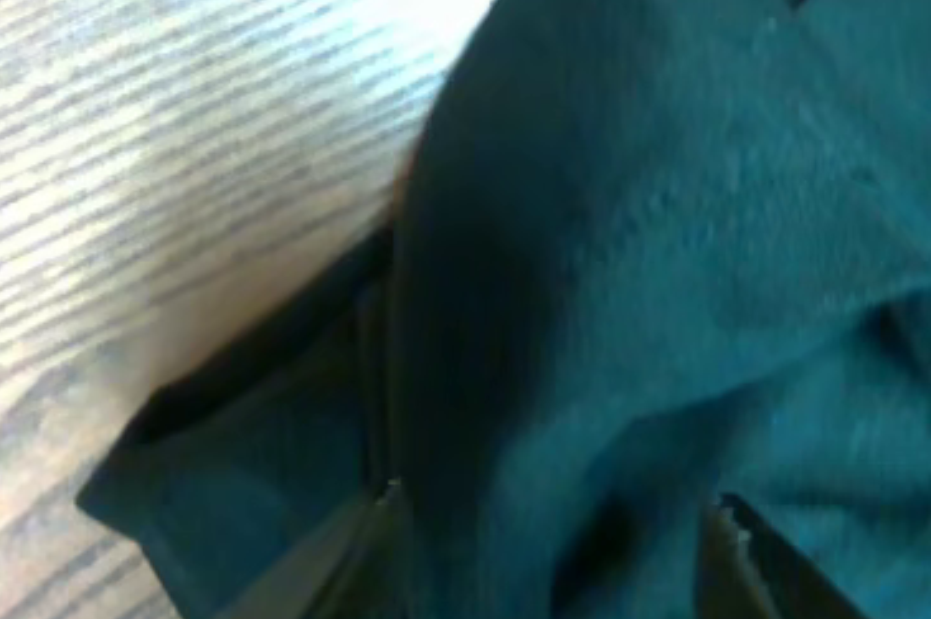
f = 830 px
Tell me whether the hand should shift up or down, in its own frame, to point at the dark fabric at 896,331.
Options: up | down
down
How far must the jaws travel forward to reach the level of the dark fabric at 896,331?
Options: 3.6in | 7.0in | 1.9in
3.6in
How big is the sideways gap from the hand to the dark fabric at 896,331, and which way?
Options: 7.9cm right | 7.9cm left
7.9cm right
